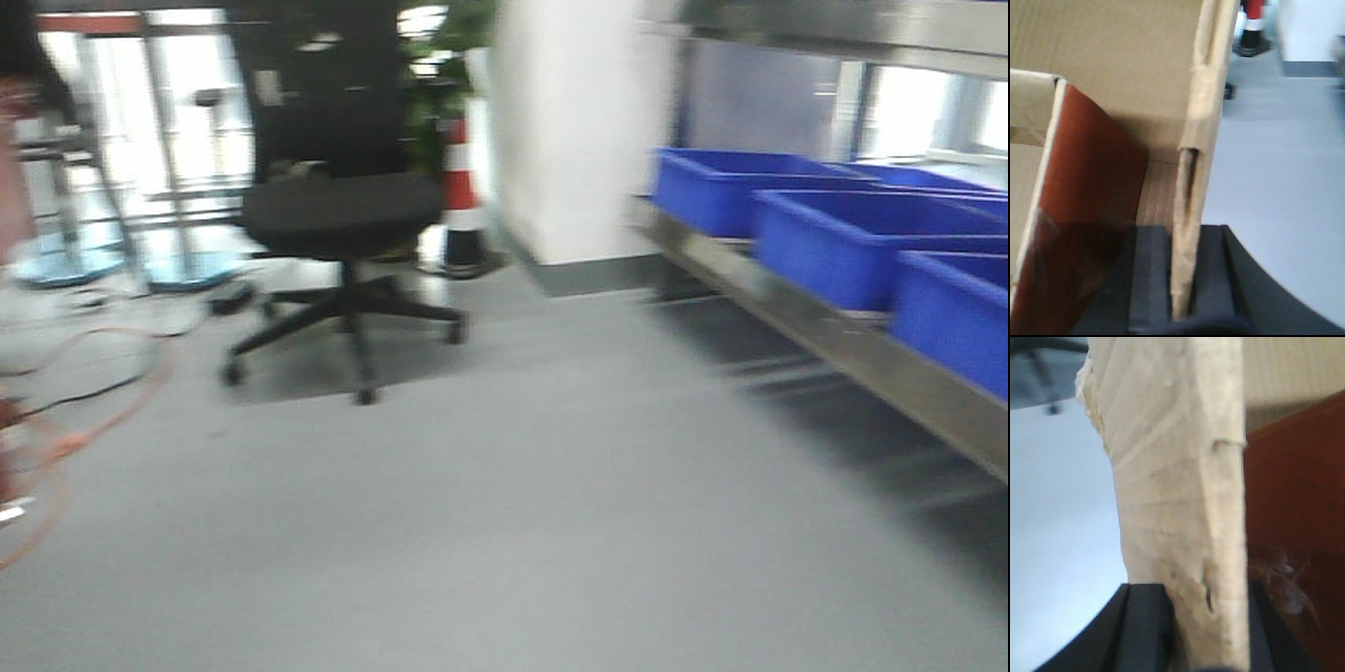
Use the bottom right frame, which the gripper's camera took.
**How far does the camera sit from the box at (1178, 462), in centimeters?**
The box at (1178, 462) sits about 9.6 centimeters away.

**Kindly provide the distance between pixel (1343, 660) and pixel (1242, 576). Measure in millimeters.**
Just about 164 millimeters.

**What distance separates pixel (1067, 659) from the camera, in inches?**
I'd estimate 3.1 inches.

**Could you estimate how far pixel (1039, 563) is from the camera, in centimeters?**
It's 108.2 centimeters away.

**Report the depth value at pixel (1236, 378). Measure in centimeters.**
Roughly 7.9 centimeters.

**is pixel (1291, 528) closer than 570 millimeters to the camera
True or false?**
True.

